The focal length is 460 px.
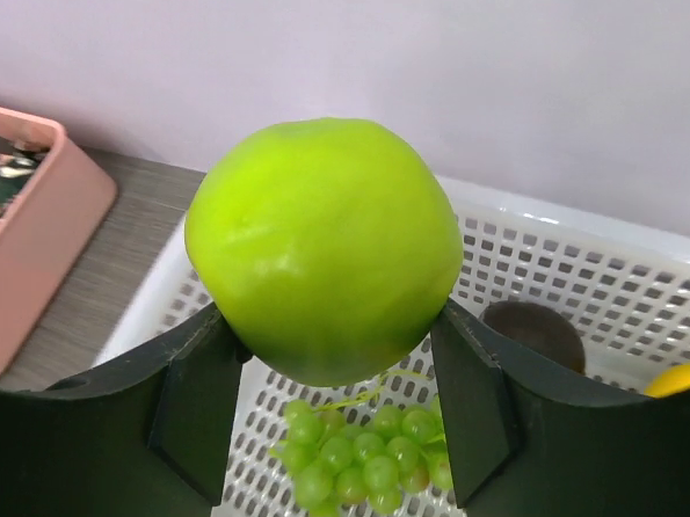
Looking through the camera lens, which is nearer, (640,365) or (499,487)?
(499,487)

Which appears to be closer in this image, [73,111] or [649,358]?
[649,358]

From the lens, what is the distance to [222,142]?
35.8 centimetres

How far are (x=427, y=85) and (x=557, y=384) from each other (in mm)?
175

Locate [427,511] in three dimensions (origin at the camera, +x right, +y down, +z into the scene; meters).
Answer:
(0.049, 0.151, 0.269)

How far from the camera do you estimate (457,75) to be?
8.04 inches

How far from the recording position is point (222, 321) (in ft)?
0.392

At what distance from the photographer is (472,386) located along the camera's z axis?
0.103 meters

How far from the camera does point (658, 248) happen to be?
19.9 cm

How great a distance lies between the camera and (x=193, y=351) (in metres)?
0.097

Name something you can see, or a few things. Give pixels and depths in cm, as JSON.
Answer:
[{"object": "green apple", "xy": [324, 248], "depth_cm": 10.3}, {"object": "white basket", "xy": [579, 267], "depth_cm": 23.2}, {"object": "dark plum", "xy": [536, 334], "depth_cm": 23.5}]

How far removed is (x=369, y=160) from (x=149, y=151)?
0.386 metres

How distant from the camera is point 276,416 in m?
0.313

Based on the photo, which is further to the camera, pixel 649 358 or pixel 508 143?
pixel 649 358

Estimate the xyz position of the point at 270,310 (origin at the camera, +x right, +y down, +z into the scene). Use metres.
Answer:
(-0.017, 0.012, 0.107)

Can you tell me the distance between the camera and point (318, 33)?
8.35 inches

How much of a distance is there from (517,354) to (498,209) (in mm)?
147

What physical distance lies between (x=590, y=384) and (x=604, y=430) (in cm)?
3.1
